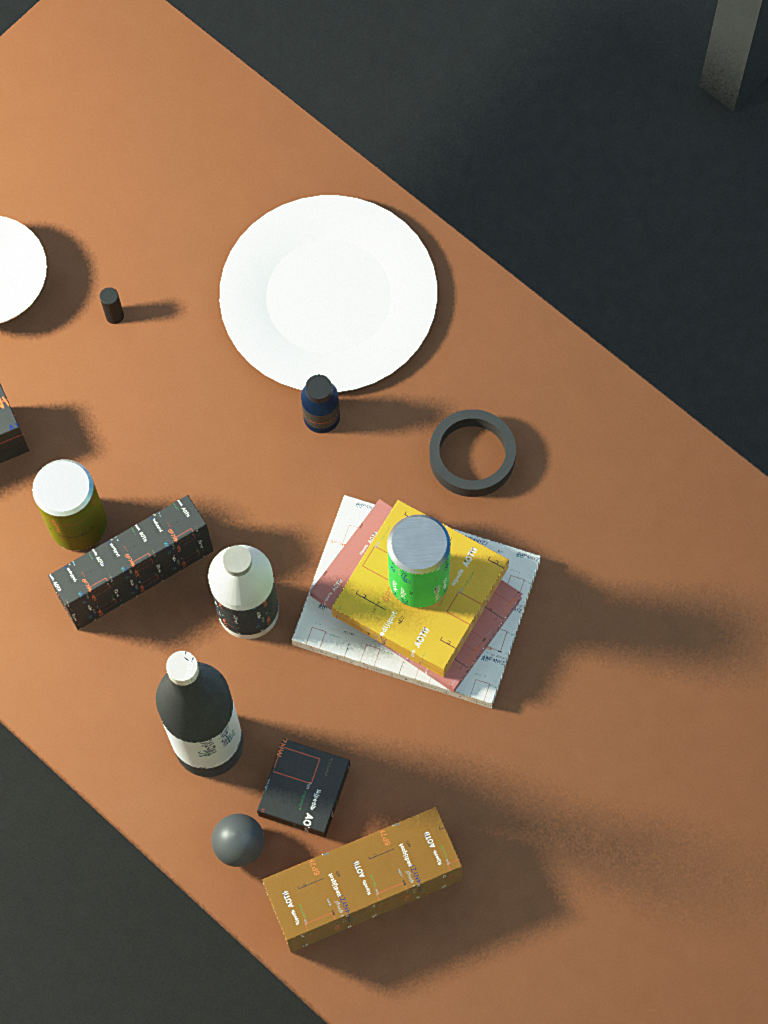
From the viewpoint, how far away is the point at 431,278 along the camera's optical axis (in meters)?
2.641

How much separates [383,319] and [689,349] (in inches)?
33.59

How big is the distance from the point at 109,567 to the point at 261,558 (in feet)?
0.567

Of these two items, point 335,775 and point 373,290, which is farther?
point 373,290

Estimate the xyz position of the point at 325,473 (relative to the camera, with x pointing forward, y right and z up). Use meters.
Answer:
(2.573, -0.067, 0.044)

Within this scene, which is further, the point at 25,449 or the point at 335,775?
the point at 25,449

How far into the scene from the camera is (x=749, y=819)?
2428mm

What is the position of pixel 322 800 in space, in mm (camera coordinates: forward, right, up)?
(2414, -66, -309)

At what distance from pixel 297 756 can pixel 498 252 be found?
1213mm

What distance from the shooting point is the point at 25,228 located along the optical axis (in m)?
2.637

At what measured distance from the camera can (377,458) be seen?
2579mm

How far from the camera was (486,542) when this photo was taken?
8.266ft

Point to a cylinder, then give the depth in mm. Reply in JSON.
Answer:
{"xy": [111, 305], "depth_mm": 2594}

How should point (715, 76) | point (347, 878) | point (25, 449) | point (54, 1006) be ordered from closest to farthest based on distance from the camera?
point (347, 878) → point (25, 449) → point (54, 1006) → point (715, 76)

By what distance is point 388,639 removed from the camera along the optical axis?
7.984 ft

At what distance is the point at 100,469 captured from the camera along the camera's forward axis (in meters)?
2.579

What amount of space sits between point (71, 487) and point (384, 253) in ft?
1.610

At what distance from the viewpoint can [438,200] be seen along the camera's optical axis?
11.312 ft

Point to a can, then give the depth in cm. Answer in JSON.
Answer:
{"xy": [70, 504], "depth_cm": 243.4}
